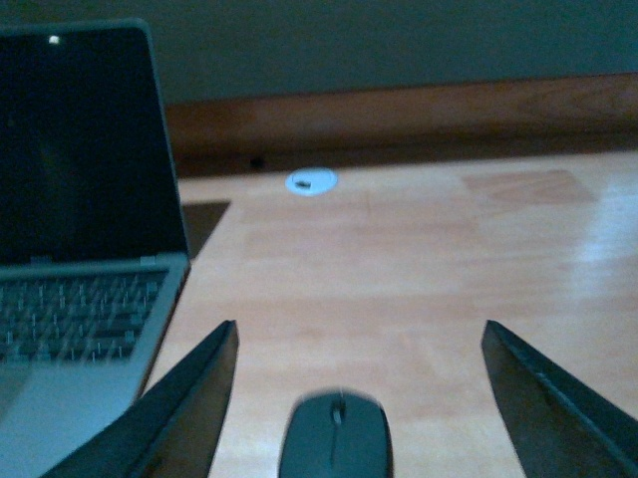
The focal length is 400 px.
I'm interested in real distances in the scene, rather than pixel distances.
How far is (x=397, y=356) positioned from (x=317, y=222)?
7.37 inches

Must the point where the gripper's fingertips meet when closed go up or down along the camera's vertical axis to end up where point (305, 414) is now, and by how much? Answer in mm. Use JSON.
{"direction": "down", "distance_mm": 79}

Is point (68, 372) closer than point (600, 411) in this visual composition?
No

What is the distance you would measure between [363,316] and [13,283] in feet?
1.104

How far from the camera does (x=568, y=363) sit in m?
0.268

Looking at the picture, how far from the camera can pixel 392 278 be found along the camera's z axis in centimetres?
35.2

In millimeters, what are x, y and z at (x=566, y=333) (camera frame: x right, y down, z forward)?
(182, 66, 289)

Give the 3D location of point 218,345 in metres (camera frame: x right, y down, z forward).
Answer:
(-0.023, 0.023, 0.090)

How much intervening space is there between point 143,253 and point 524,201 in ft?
1.321

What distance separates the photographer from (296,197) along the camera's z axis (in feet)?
1.560

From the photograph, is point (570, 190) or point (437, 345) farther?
point (570, 190)

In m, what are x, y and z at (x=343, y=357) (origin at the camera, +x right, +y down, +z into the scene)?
(0.018, 0.083, 0.290)

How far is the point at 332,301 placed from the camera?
0.337m

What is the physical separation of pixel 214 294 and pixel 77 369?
0.118 meters

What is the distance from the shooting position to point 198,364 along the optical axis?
3.24 inches

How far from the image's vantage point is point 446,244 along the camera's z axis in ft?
1.256

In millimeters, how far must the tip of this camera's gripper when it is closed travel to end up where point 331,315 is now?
226

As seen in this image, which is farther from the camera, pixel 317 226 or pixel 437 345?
pixel 317 226

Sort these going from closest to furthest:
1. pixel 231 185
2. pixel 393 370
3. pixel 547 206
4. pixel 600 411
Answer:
pixel 600 411
pixel 393 370
pixel 547 206
pixel 231 185

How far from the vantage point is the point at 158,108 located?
335mm

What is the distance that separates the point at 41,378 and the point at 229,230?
0.213 metres

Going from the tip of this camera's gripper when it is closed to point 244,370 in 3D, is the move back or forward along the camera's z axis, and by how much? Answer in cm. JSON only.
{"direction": "back", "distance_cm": 2.2}

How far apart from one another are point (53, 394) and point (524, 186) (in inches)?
19.22

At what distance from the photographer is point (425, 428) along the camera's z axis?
241mm

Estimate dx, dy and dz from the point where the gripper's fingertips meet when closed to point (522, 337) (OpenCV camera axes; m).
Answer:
(0.142, 0.046, 0.189)

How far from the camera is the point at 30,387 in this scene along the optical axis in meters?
0.283

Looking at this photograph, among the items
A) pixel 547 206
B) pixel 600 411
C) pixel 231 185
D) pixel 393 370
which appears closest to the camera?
pixel 600 411
